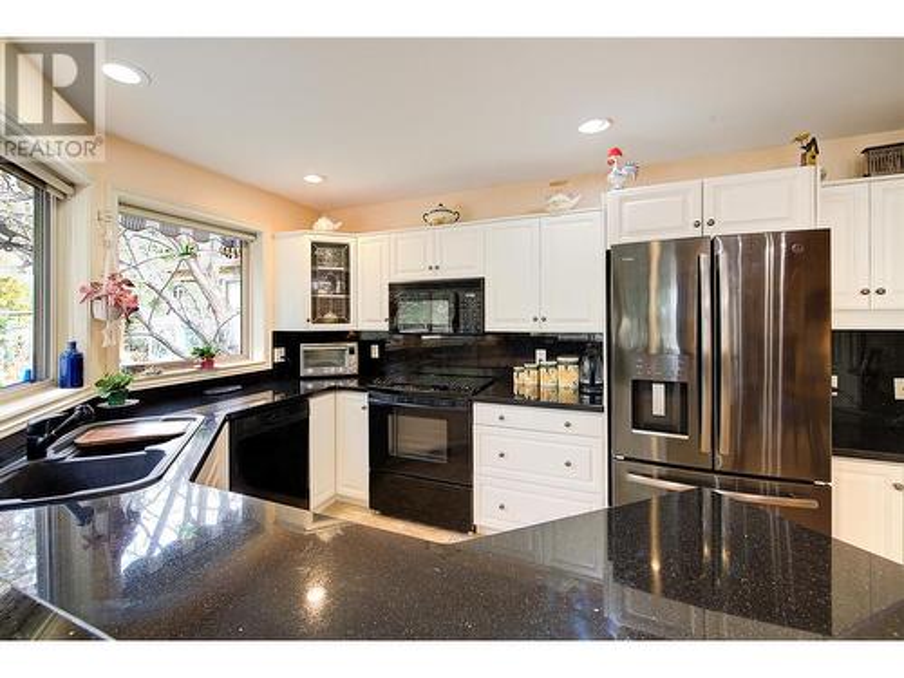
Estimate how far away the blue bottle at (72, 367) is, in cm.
189.2
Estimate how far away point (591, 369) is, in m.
2.701
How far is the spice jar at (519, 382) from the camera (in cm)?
275.2
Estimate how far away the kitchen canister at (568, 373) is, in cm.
262.3
